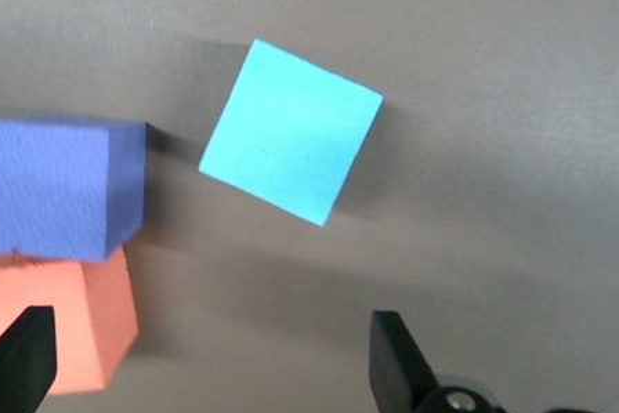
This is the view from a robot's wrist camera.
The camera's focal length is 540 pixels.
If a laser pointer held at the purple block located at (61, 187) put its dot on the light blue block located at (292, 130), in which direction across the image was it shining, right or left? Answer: right
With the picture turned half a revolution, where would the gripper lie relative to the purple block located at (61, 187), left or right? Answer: left
